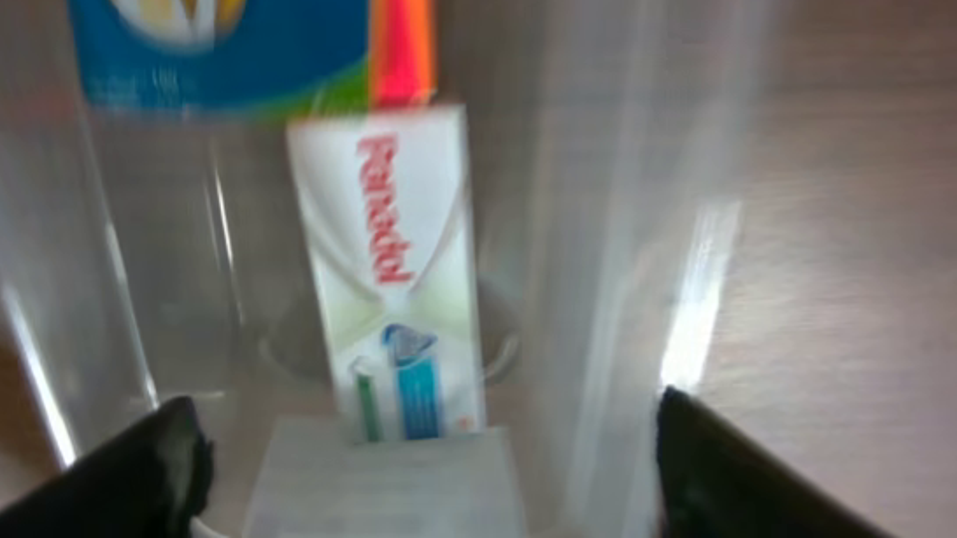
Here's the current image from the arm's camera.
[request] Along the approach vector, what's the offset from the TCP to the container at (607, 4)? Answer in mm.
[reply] About 120mm along the axis.
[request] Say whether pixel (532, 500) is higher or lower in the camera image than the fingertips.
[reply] Pixel (532, 500) is lower in the camera image.
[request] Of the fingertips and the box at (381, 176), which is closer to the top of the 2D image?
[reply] The box at (381, 176) is closer to the top edge than the fingertips.
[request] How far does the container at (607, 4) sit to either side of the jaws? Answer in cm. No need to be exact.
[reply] 6cm to the right, approximately.
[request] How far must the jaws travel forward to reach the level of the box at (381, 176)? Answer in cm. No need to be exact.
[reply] 9cm more.
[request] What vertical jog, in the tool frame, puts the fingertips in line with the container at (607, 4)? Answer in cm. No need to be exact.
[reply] It's 6cm up in the gripper's frame.
